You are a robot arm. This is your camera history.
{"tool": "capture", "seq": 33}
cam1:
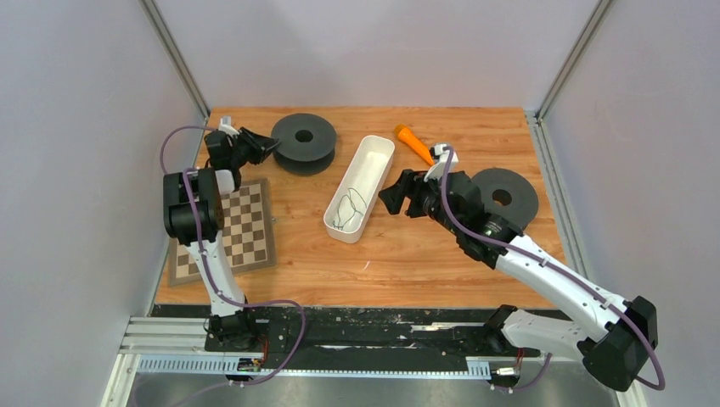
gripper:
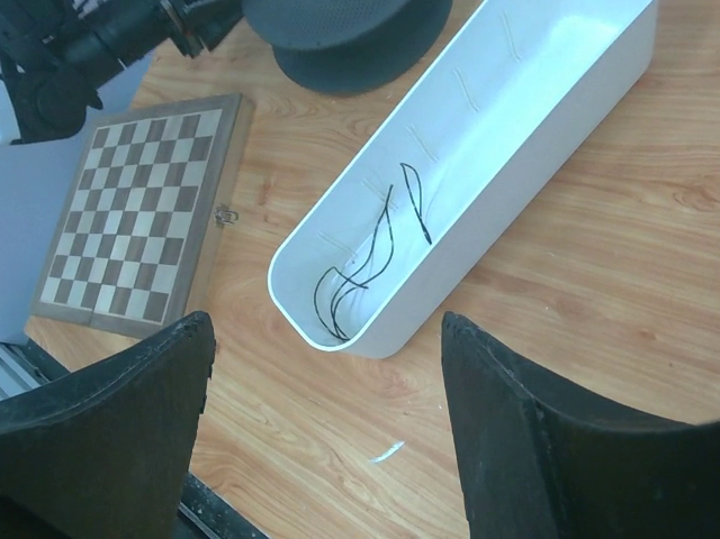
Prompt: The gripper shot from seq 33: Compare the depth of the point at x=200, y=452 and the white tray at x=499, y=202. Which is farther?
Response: Looks like the point at x=200, y=452.

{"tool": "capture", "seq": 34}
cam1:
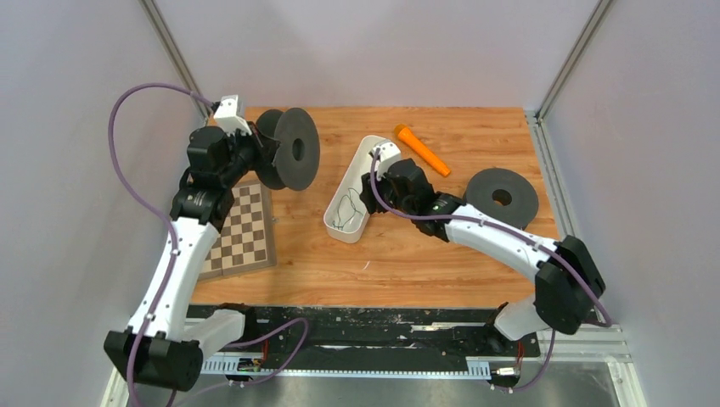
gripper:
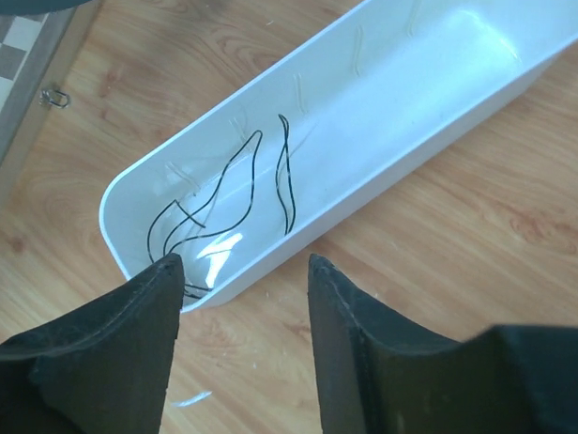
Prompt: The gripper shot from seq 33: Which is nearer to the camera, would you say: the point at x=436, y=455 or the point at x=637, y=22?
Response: That's the point at x=637, y=22.

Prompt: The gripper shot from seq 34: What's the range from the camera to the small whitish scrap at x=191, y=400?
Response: It's roughly 30.3 cm from the lens.

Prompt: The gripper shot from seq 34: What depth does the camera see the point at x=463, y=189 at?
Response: Estimated at 31.7 cm.

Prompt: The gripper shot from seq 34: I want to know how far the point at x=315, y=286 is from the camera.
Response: 11.9 cm from the camera.

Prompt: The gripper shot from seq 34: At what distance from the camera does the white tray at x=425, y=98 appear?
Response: I'd say 33.1 cm.

